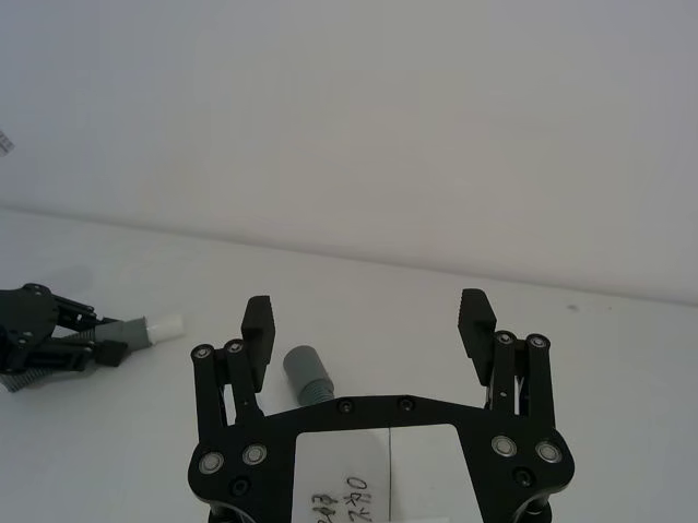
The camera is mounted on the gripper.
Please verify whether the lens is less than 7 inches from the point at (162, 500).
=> no
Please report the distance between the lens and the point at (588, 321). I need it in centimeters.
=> 40.0 centimeters
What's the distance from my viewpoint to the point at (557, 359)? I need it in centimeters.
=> 35.7 centimeters
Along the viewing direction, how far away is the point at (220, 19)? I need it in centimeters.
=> 37.8 centimeters
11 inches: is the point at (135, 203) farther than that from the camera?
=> yes
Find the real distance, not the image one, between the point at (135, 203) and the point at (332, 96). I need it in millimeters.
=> 270 millimeters
